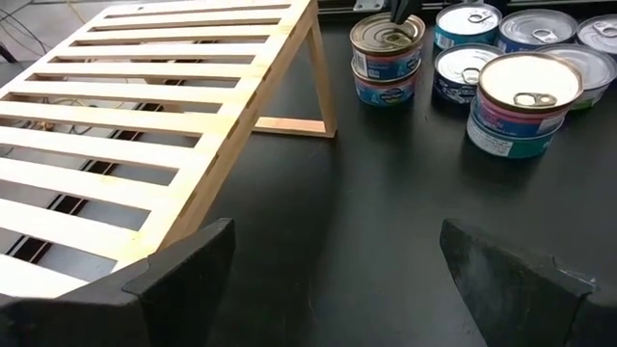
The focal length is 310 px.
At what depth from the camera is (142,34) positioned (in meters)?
0.282

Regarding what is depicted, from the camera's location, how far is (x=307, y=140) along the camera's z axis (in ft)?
1.324

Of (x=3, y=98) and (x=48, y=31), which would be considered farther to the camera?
(x=48, y=31)

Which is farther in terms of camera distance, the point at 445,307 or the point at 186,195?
the point at 445,307

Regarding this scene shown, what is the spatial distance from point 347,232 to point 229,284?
12.6 centimetres

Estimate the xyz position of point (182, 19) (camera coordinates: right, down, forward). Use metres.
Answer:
(-0.121, -0.147, 0.290)

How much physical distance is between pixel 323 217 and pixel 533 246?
7.58 inches

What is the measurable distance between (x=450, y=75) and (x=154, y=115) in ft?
1.100

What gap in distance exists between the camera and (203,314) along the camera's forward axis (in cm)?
8.3

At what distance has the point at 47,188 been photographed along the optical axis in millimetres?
180

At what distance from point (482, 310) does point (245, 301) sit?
247 mm

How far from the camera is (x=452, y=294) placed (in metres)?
0.261

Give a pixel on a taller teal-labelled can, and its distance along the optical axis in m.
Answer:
(521, 100), 0.284 m

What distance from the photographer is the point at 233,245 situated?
108mm

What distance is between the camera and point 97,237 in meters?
0.150

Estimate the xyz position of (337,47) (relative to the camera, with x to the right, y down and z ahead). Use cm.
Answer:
(4.4, -21.5, 51.9)

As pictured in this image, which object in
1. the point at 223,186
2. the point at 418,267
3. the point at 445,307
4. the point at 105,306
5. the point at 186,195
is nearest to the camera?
the point at 105,306

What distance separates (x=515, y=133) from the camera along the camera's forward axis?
0.984ft
